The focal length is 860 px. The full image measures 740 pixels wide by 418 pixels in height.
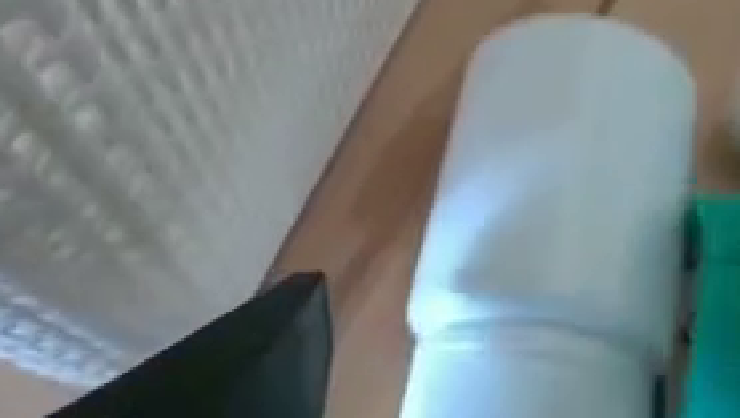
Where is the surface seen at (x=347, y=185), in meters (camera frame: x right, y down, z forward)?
(-0.004, -0.005, 0.180)

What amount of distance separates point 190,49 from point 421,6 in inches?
3.63

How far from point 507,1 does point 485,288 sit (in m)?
0.09

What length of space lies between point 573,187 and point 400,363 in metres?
0.05

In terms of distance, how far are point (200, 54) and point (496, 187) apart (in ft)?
0.16

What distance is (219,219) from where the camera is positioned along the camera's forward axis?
0.14m

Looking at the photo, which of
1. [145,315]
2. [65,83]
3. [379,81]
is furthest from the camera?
[379,81]

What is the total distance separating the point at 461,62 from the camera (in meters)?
0.19

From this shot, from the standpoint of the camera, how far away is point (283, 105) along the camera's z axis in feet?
0.49

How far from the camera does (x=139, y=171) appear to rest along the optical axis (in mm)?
117

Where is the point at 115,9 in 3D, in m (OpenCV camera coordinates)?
(-0.028, -0.023, 0.100)

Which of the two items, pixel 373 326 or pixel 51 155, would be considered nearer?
pixel 51 155

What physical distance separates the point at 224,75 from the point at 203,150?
1.1cm

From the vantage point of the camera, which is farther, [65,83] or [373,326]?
[373,326]

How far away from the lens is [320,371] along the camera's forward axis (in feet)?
0.34

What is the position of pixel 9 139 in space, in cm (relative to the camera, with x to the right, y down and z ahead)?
(-3.7, -0.7, 9.5)

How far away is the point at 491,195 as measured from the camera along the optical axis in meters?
0.14

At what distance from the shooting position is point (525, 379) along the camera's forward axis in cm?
12.5

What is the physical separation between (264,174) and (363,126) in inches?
1.52

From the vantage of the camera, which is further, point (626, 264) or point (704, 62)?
point (704, 62)

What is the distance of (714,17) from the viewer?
0.626 ft

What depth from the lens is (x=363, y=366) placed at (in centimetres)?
16.3

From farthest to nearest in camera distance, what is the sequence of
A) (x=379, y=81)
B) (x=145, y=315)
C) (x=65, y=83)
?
(x=379, y=81) > (x=145, y=315) > (x=65, y=83)
